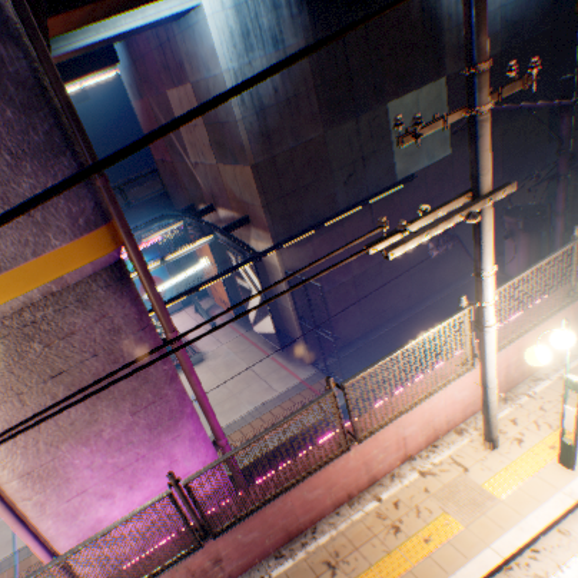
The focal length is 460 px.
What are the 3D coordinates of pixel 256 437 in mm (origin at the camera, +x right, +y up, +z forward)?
(-429, -1931, 5715)

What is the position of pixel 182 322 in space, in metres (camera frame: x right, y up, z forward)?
(-6.78, -2.19, 28.09)

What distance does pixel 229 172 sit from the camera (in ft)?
61.1

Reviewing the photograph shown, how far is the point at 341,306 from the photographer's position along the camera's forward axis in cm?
2091

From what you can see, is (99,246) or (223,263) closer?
(99,246)

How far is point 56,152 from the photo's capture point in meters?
5.23

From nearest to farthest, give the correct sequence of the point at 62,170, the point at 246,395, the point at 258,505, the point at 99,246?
the point at 62,170, the point at 99,246, the point at 258,505, the point at 246,395

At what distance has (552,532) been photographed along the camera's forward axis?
20.6 ft

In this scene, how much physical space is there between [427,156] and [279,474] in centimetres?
1797

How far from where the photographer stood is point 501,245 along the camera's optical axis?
83.4 ft

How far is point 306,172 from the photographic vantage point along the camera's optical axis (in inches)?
718

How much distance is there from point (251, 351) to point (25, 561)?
13314 mm

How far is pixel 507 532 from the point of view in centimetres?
621

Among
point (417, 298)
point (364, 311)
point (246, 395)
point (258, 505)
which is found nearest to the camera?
point (258, 505)

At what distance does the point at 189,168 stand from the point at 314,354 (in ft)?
34.7

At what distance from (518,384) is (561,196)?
486cm

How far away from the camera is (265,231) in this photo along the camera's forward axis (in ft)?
59.9

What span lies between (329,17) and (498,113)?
9.61m

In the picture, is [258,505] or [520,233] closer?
[258,505]

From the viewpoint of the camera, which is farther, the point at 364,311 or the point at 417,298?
the point at 417,298

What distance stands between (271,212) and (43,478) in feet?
43.8

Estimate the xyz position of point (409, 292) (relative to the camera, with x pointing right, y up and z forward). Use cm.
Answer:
(560, -34, 2292)

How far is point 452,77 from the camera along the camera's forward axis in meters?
20.8
